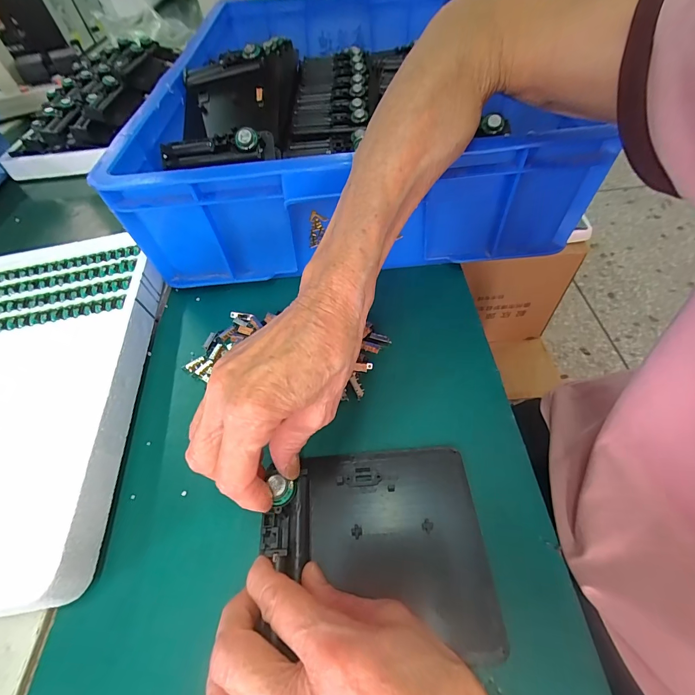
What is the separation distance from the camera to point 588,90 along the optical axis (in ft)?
0.642

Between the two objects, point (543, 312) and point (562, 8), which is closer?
point (562, 8)

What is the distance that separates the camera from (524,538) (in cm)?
21.6

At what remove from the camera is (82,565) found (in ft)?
0.683

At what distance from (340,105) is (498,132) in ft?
0.752

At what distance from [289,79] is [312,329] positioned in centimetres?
47.3

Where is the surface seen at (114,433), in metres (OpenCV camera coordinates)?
(-0.164, 0.060, 0.253)

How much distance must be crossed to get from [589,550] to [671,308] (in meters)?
1.357

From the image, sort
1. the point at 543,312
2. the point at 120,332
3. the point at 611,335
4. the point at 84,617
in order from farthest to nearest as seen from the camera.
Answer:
the point at 611,335 → the point at 543,312 → the point at 120,332 → the point at 84,617

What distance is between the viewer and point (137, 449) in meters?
0.268

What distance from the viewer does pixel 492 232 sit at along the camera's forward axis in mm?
321

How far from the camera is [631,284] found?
132.7cm

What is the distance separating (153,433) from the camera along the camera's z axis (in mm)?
275

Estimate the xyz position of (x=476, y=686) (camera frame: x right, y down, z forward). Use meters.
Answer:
(0.054, 0.142, 0.156)

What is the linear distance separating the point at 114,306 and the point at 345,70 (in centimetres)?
49.2

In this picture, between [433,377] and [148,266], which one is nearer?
[433,377]

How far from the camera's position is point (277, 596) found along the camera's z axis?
17.3 centimetres

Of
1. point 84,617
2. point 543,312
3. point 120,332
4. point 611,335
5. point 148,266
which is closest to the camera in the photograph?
point 84,617

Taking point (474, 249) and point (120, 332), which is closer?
point (120, 332)

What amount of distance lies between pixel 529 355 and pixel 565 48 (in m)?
1.118

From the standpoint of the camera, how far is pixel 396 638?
0.160 meters

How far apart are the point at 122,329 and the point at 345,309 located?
0.209 meters

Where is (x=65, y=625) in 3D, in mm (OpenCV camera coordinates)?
(-162, 159, 210)
